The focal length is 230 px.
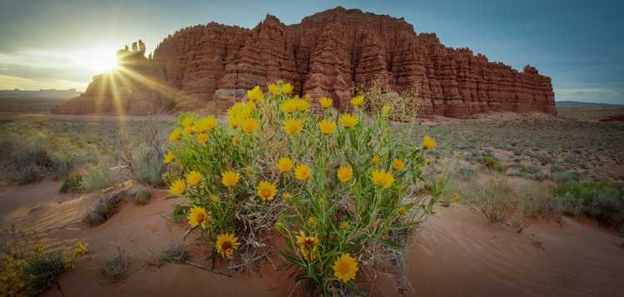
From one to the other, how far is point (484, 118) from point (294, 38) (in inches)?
1537

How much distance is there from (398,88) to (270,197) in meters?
43.4

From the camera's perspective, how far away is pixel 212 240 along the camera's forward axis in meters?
1.81

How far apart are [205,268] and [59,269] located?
1.16 meters

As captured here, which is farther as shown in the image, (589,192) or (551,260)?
(589,192)

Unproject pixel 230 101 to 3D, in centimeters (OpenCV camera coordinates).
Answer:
(-1197, -681, 3381)

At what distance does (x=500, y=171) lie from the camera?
9.16 m

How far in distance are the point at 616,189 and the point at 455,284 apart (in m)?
7.63

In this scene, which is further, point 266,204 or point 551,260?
point 551,260

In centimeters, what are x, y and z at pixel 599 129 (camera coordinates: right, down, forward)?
(3543, -236, 2853)

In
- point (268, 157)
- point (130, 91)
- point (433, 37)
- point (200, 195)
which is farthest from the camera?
point (433, 37)

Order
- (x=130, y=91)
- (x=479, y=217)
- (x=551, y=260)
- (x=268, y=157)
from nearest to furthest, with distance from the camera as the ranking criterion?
(x=268, y=157) → (x=551, y=260) → (x=479, y=217) → (x=130, y=91)

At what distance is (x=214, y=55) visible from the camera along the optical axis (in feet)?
135

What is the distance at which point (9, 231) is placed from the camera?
2.72 m

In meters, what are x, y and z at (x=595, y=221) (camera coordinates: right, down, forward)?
(5.82, 1.50, 4.75)

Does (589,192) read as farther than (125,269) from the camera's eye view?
Yes

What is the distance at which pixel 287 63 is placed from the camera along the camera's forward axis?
41.5 metres

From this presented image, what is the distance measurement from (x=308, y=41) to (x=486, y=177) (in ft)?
138

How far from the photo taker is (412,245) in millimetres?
2361

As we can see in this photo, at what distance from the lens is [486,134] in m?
22.4

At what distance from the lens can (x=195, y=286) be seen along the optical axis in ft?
5.90

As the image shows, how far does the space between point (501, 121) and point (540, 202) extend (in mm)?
48846

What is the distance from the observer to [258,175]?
2.13 metres
